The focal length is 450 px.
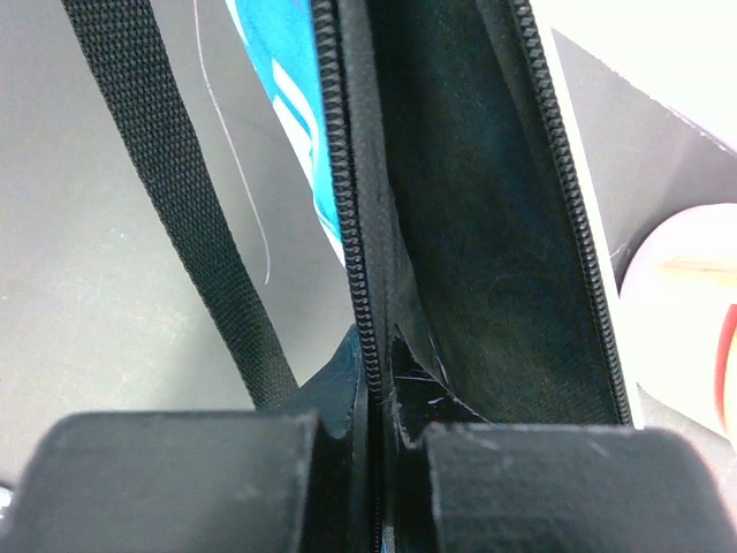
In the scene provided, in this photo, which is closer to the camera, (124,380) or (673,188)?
(124,380)

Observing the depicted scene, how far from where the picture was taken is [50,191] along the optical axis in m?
0.29

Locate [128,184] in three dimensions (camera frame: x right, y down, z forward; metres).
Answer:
(-0.165, -0.062, 0.299)

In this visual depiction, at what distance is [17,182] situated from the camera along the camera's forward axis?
0.29 metres

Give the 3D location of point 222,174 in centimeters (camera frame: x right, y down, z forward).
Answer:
(-10.5, -7.1, 31.0)

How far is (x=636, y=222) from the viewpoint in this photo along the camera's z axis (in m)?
0.38

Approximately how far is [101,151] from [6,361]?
0.501 ft

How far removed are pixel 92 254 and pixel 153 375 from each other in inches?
3.62

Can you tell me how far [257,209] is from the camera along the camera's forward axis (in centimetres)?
31.7

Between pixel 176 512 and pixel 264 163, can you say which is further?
pixel 264 163

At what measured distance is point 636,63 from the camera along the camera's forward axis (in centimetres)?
36.5

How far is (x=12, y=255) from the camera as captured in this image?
11.39 inches

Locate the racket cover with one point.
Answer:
[484,230]

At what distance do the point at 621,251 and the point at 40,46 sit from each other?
44.7 cm

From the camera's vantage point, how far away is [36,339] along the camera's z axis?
0.974ft

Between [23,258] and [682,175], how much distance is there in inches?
19.97

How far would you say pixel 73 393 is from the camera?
30.4 cm

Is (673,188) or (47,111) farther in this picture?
(673,188)
